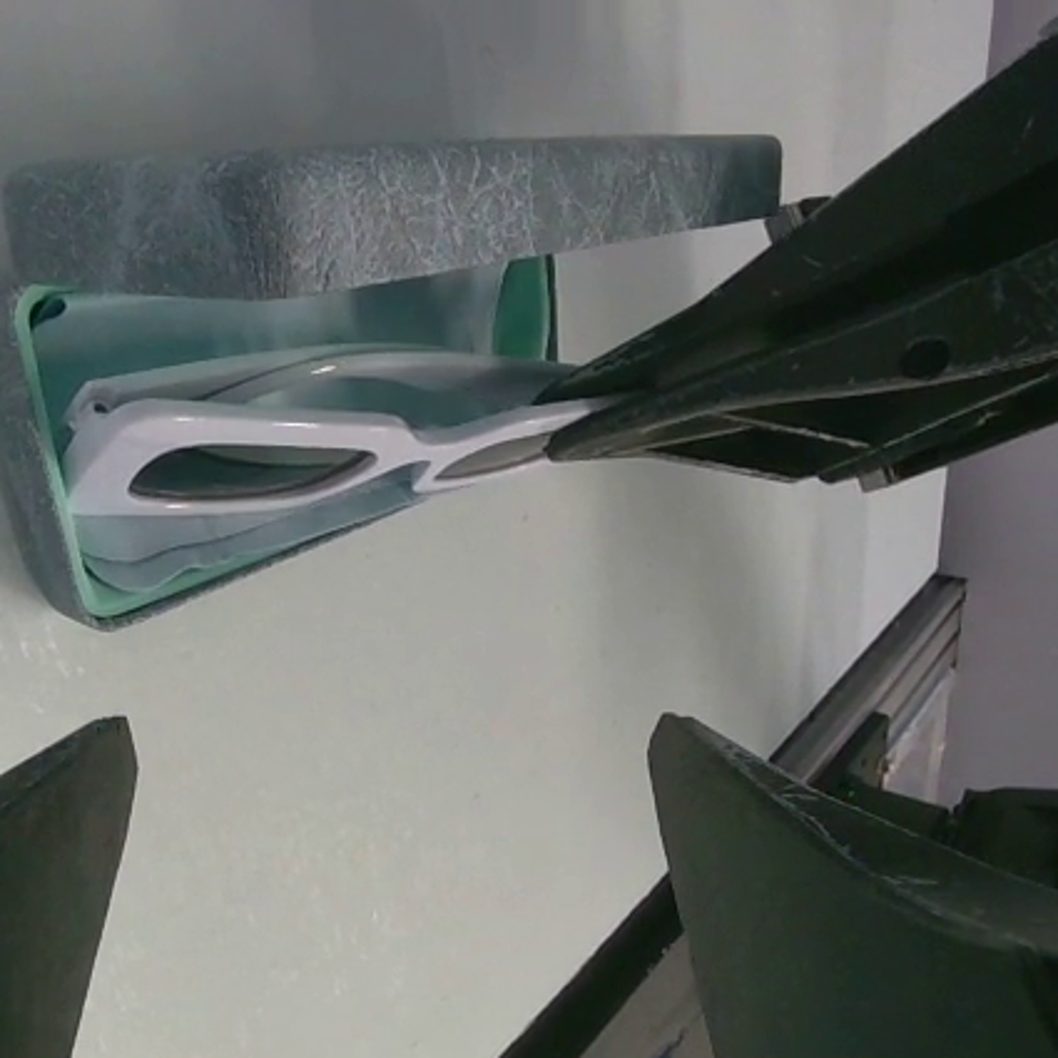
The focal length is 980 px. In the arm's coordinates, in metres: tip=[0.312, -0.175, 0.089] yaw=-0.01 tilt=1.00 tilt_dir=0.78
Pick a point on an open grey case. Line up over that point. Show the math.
Open grey case: pixel (342, 212)
Going straight down, the gripper lands at: (130, 637)
Gap right in the image ≈ -0.009 m (as if seen from straight overhead; perspective puts the point's pixel right of the landing spot)
Gap up in the image ≈ 0.073 m
Image right, in the arm's axes = (cos(yaw), sin(yaw)) = (cos(-0.01), sin(-0.01)) = (1.000, -0.010)
Image up, in the arm's axes = (-sin(yaw), cos(yaw)) = (0.010, 1.000)
Move = gap right × image right + gap up × image up = -0.009 × (1.000, -0.010) + 0.073 × (0.010, 1.000) = (-0.008, 0.073) m
New position = tip + move = (0.312, -0.175) + (-0.008, 0.073) = (0.304, -0.102) m
Distance to move = √((-0.008)² + 0.073²) = 0.073 m
Already lined up (within 0.02 m)? 0.073 ≥ 0.02, so no
